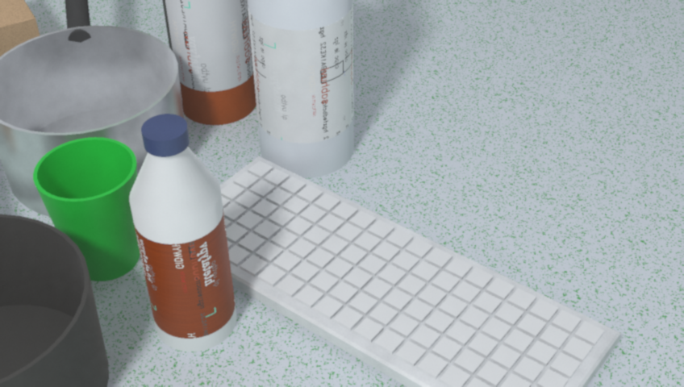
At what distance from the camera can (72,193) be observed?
2.620 ft

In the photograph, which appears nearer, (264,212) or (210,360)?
(210,360)

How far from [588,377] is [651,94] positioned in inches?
15.37

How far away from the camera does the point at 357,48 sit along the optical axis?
3.469 feet

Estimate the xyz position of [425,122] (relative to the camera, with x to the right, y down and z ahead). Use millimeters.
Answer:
(81, -69, 955)

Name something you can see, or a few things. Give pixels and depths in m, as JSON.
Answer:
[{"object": "bottle", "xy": [182, 239], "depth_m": 0.665}, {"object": "cup", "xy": [98, 214], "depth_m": 0.740}]

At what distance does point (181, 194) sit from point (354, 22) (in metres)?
0.501

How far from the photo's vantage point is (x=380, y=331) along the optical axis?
731 mm

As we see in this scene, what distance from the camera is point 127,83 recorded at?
0.952 metres

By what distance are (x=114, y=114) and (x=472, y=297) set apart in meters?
0.418

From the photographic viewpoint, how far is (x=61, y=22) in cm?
110.8

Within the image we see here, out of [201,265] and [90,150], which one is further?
[90,150]

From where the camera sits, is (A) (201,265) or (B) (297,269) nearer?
(A) (201,265)

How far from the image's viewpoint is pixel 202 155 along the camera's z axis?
92.1cm

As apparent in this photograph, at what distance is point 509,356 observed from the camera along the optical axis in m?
0.709

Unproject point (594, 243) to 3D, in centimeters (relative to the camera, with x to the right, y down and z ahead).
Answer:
(21.2, 4.2, 82.1)

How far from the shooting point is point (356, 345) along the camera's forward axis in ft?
2.375

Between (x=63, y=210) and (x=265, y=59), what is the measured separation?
8.30 inches
